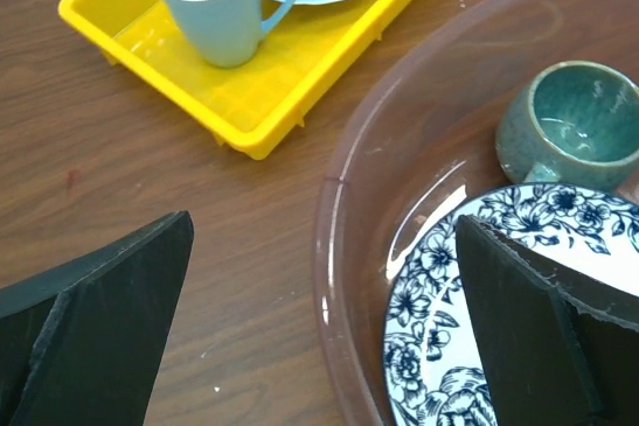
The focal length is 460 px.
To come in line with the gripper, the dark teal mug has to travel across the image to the left.
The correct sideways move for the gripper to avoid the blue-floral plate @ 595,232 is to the left.
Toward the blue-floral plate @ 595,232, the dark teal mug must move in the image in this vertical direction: down.
